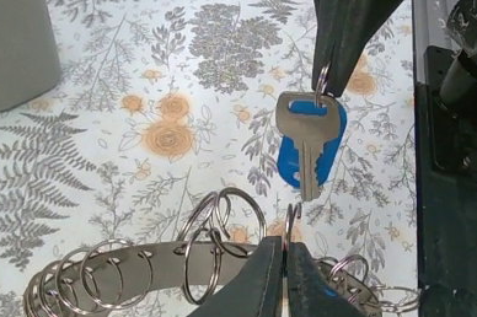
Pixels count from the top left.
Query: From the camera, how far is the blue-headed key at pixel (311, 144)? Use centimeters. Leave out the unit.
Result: 18.4
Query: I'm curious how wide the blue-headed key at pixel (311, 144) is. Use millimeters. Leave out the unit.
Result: 23
